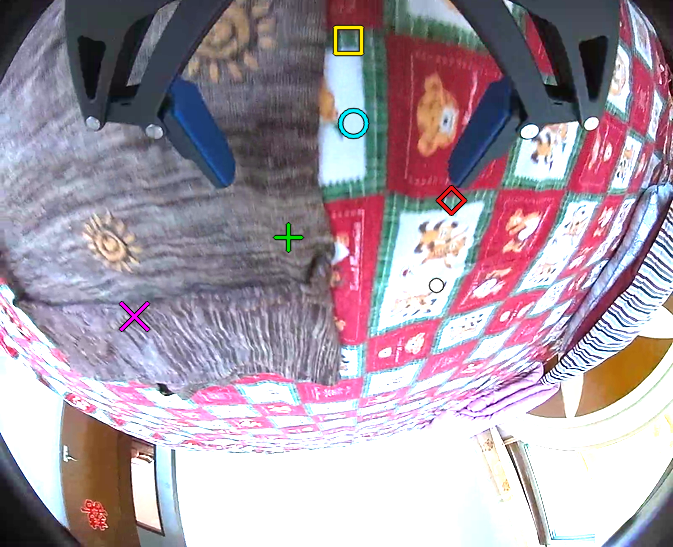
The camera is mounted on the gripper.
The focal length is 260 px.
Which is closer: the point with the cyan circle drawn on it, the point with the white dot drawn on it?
The point with the cyan circle drawn on it.
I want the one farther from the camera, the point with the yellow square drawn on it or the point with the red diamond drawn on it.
The point with the red diamond drawn on it.
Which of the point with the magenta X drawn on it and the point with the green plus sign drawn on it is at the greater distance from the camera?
The point with the magenta X drawn on it.
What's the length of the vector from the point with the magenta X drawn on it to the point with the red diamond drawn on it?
278 millimetres.
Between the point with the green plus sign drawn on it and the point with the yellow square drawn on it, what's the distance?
113 millimetres.
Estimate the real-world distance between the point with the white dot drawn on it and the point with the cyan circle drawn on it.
163 millimetres.
